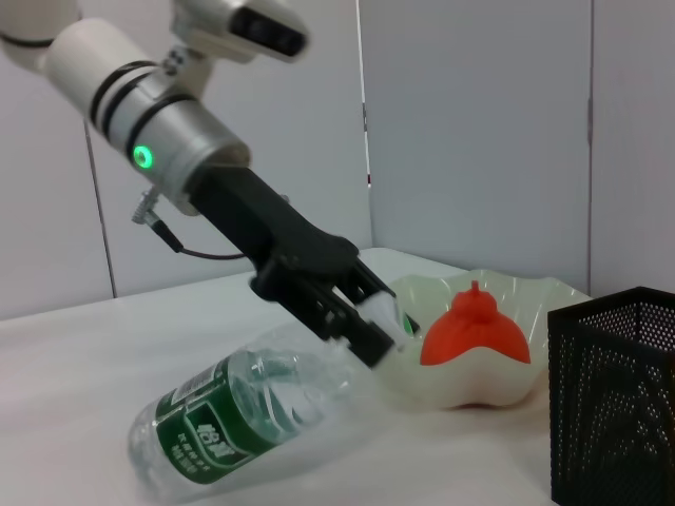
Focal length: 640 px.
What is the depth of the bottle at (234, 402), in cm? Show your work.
Physical span ≈ 5.4 cm
Opposite edges: (212, 367), (265, 451)
Span in pixels = √((265 − 212)² + (451 − 367)²) = 99 px
Distance from the camera = focal length × physical span / span in pixels = 640 × 5.4 / 99 = 34.9 cm
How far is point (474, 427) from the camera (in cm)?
44.7
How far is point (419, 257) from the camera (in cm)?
95.0
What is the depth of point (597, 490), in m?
0.329
